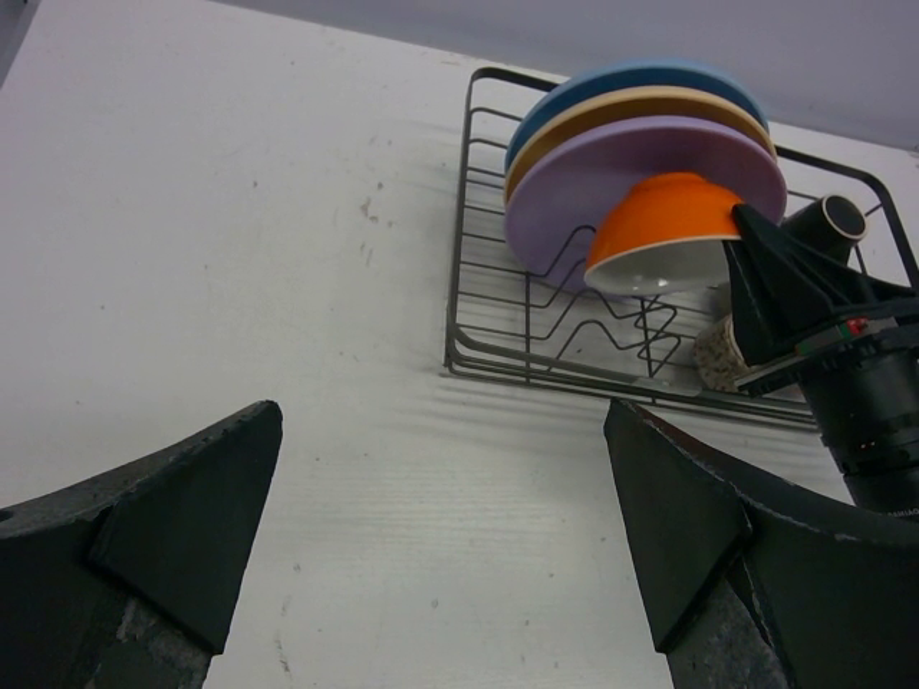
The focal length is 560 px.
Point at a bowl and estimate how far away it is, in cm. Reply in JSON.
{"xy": [655, 244], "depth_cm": 32.6}
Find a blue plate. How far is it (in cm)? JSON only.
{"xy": [668, 72], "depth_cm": 35.3}
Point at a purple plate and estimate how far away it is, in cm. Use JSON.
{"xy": [579, 180], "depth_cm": 38.0}
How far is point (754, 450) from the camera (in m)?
0.486
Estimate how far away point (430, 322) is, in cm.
45.8
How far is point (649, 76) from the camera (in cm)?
35.5
